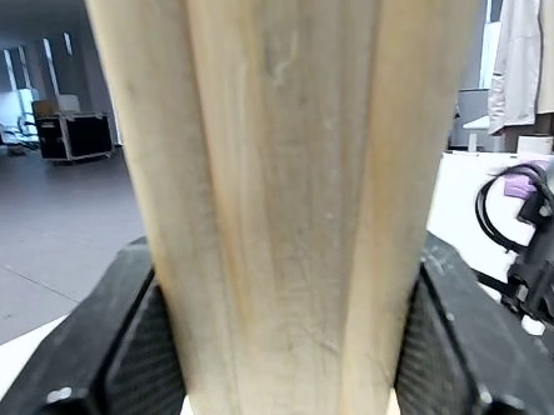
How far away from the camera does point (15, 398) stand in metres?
0.053

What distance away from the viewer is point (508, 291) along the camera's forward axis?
10.20 inches

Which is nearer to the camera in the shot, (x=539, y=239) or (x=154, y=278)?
(x=154, y=278)

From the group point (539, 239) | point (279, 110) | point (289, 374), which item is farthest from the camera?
point (539, 239)

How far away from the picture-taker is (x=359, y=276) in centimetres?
6.3

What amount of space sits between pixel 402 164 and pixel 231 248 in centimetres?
2.9

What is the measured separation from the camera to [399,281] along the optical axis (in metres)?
0.064

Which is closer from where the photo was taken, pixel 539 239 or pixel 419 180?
pixel 419 180

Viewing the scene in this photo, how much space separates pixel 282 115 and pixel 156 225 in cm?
2.7

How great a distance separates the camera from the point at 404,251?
0.061 meters

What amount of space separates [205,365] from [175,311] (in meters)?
0.014

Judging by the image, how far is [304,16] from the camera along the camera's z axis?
0.154ft

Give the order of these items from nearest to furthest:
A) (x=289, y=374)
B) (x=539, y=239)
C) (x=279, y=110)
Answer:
(x=279, y=110), (x=289, y=374), (x=539, y=239)

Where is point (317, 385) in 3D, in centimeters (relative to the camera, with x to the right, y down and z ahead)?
(0.8, 3.5, 7.4)

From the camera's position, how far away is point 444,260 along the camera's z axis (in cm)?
6.9

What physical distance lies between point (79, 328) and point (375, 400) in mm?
58

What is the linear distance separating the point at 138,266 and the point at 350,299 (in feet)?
0.129

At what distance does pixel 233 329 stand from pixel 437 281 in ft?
0.121

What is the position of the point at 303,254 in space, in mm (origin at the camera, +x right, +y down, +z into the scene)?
(4, 8, 60)

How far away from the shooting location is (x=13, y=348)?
1.333 feet

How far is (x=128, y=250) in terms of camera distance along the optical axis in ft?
0.251

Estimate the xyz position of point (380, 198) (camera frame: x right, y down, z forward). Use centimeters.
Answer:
(1.6, -0.1, 5.7)

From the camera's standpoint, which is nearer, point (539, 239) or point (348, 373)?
point (348, 373)
